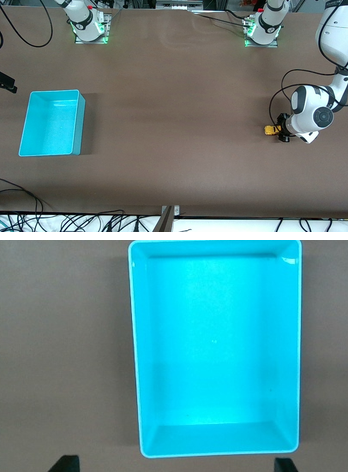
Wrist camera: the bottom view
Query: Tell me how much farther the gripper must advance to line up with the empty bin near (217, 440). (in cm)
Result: 34.7
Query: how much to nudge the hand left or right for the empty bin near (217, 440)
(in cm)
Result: right: 3.9
